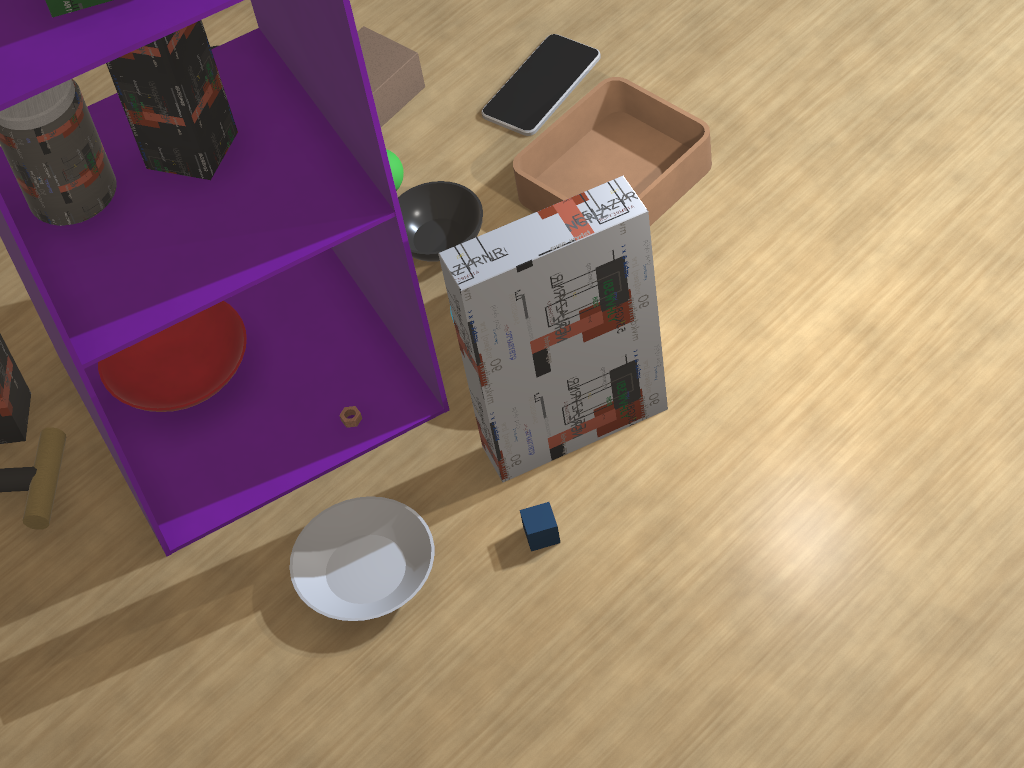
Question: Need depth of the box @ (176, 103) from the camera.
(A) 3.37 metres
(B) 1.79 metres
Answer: B

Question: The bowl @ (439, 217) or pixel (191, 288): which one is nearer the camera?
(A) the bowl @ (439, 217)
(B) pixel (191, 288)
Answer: B

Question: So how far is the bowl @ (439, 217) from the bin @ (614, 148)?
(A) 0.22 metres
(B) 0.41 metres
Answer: A

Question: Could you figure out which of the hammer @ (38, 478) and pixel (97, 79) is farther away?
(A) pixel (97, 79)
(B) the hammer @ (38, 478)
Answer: A

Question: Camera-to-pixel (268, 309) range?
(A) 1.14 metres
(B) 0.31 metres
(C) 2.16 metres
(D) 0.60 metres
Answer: C

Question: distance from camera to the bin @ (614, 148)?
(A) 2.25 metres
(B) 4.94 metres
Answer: A

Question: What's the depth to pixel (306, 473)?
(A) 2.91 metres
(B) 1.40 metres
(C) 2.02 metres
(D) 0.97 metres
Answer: C

